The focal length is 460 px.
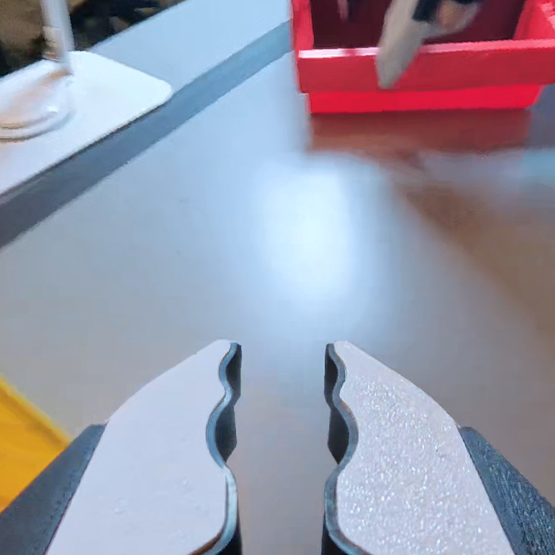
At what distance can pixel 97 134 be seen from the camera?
43.3 centimetres

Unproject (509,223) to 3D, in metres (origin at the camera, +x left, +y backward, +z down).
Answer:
(-0.155, -0.321, -0.030)

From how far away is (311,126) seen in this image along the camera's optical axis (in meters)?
0.427

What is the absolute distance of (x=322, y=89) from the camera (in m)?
0.409

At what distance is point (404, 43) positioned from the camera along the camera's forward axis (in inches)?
13.18

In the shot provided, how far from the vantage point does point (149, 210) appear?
14.15 inches

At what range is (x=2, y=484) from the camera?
0.192 m

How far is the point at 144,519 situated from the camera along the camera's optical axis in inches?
2.65

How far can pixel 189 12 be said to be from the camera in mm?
622

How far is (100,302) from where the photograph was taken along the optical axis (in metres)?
0.296
